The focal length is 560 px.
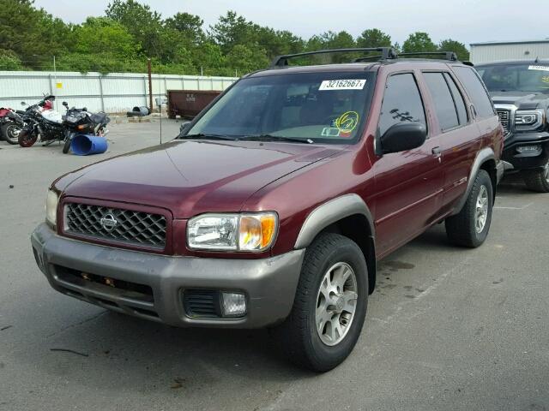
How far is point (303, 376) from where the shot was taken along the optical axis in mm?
3193

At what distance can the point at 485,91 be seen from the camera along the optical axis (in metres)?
6.03

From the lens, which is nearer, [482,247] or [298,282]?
[298,282]

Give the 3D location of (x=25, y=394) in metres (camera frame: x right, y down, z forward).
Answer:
(-1.34, 1.02, 3.04)

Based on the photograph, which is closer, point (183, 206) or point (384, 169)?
point (183, 206)

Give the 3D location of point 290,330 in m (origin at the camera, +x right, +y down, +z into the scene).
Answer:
(0.08, 0.66, 2.98)

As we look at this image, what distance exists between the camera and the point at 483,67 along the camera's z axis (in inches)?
396

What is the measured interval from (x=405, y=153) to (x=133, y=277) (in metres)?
2.15

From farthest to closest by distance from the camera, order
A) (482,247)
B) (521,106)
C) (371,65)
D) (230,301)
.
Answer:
(521,106) → (482,247) → (371,65) → (230,301)

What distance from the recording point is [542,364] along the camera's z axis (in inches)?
130

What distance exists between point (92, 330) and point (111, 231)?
116cm

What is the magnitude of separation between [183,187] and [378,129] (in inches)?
59.9

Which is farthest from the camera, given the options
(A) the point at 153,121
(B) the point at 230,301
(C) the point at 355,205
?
(A) the point at 153,121

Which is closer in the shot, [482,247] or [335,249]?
[335,249]

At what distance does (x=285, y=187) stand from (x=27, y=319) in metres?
2.29

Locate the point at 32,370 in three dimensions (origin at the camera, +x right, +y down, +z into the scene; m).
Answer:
(-1.42, 0.97, 3.30)

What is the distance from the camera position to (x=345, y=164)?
3395 millimetres

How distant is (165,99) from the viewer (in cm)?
2873

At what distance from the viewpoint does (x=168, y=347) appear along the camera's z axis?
360 centimetres

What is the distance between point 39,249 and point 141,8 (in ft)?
266

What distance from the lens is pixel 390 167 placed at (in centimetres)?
380

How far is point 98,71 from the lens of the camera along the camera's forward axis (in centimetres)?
3031

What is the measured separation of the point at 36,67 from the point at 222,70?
735 inches
